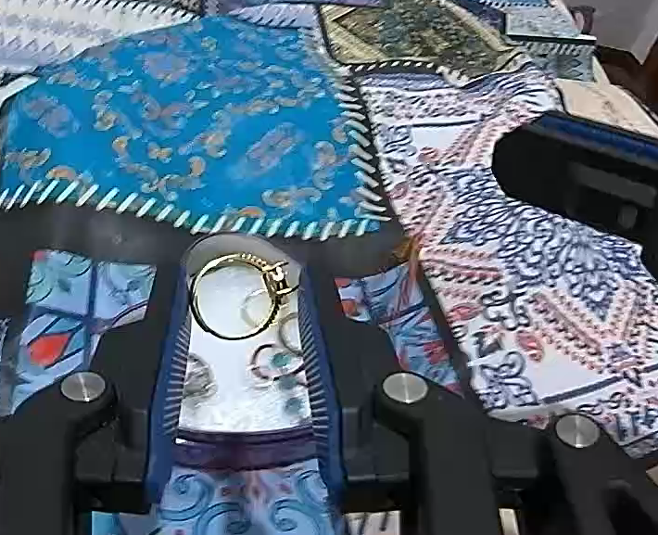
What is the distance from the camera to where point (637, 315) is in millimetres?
278

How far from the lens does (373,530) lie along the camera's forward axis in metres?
0.201

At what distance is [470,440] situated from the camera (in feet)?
0.250

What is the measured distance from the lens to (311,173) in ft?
1.085

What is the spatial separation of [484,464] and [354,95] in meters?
0.334

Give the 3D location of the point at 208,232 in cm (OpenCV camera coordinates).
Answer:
(-6.2, -1.8, 28.9)

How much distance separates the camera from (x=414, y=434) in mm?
79

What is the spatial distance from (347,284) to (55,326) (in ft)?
0.467

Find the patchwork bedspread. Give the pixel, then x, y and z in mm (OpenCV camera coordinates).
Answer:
[191,133], at (-80, -77, 320)

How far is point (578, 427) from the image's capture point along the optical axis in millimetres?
77

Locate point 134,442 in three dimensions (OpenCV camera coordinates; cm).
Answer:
(-2.6, 2.6, 7.6)

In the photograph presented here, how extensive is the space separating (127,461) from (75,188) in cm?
21.6

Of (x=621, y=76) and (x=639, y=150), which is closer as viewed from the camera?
(x=639, y=150)

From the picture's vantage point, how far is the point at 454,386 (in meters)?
0.229

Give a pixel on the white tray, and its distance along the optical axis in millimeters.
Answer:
(237, 416), 208 millimeters

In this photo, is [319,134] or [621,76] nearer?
[319,134]

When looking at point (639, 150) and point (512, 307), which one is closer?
point (639, 150)

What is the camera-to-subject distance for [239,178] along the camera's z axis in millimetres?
315

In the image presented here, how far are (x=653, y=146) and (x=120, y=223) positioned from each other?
227mm

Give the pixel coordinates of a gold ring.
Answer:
(242, 296)
